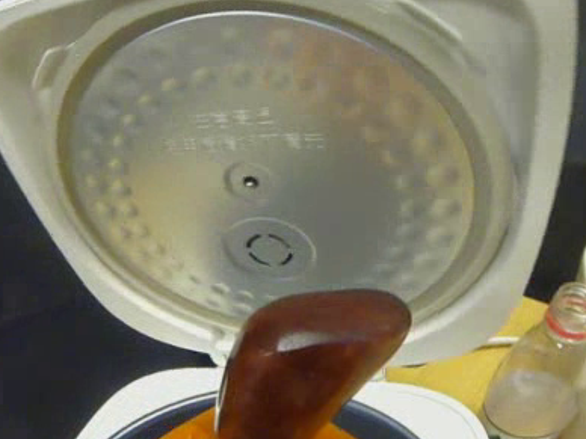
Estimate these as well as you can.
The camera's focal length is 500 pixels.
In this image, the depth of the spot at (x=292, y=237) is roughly 0.19 m.
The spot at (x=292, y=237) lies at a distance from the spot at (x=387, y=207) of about 0.04 m.
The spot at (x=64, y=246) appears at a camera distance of 0.21 m.
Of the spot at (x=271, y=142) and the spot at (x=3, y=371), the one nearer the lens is the spot at (x=271, y=142).
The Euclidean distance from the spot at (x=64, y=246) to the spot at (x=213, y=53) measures 0.13 m.
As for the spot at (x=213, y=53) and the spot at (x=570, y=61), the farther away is the spot at (x=213, y=53).
